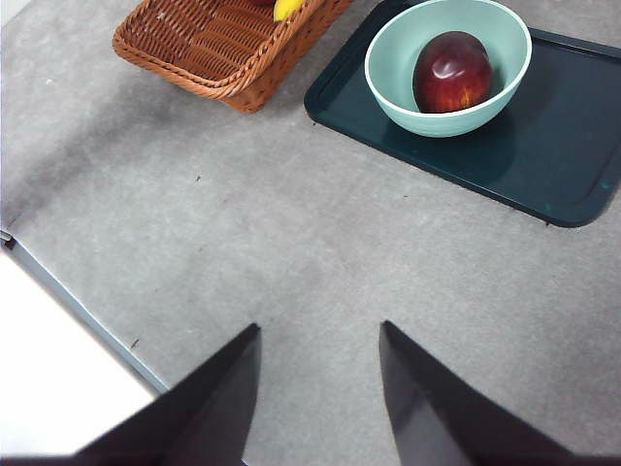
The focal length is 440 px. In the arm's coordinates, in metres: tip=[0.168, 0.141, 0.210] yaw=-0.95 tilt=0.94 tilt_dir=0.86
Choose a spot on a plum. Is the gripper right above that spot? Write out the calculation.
Plum: pixel (452, 72)
Going straight down, the gripper lands at: (407, 422)
Offset right in the picture ≈ 0.061 m
Offset up in the picture ≈ 0.224 m
Picture right, in the arm's axes = (cos(yaw), sin(yaw)) = (cos(-0.95), sin(-0.95)) = (0.582, -0.813)
Picture up, in the arm's axes = (-sin(yaw), cos(yaw)) = (0.813, 0.582)
Move = offset right × picture right + offset up × picture up = 0.061 × (0.582, -0.813) + 0.224 × (0.813, 0.582) = (0.218, 0.081) m
Target = tip + move = (0.168, 0.141) + (0.218, 0.081) = (0.386, 0.222) m
Distance to move = √(0.218² + 0.081²) = 0.233 m
Lined up (within 0.02 m)? 0.233 ≥ 0.02, so no
